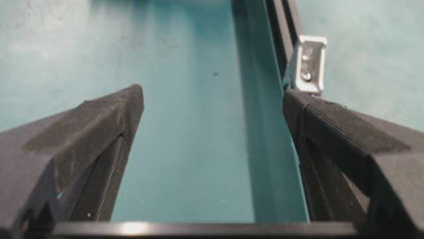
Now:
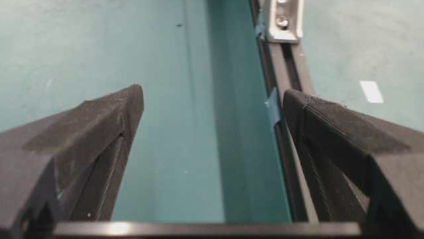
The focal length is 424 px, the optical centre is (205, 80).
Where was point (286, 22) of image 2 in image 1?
[309, 76]
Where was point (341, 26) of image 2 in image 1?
[356, 78]
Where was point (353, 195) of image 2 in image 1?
on the gripper
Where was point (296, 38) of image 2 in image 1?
[318, 90]
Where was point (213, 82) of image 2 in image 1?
[245, 125]
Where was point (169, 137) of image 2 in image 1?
[209, 170]
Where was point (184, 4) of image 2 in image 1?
[219, 55]
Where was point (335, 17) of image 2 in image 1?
[352, 70]
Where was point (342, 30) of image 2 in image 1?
[357, 82]
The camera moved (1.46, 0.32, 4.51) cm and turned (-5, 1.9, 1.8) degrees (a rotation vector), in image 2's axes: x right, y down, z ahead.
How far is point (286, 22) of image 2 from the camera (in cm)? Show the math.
In image 1: (309, 76)
Lens distortion: small
Corrected for the turn = (309, 76) rotated by (5, -1.9, -1.8) degrees = (294, 36)
Parallax in y = 36 - 22 = 14 px
Pixels from centre = 36 - 80 = -44 px
Depth = (focal length · move down - pixels from centre · move ahead) / parallax = (424 · 0.32 - (-44) · 4.51) / 14 = (135.68 - (-198.44)) / 14 = 334.12 / 14 = 23.9 cm
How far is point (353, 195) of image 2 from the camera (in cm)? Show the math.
In image 1: it moves with the camera, so can't triangulate
Depth by eye ≈ 12.6 cm
